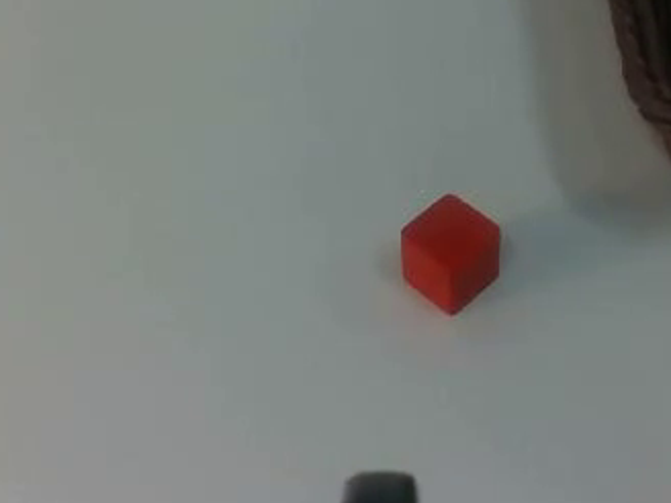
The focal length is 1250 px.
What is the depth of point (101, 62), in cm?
58.7
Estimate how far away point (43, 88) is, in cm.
57.5
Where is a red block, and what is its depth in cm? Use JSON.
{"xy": [453, 240], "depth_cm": 47.4}
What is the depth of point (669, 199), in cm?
52.3
